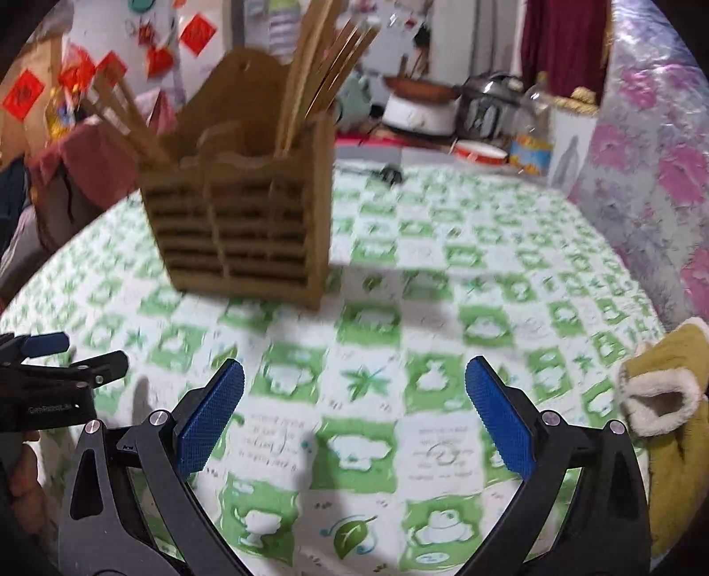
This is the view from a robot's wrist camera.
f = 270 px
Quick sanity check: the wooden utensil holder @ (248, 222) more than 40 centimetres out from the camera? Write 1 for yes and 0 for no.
0
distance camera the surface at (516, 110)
56.0 centimetres
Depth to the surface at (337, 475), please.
11.6 centimetres
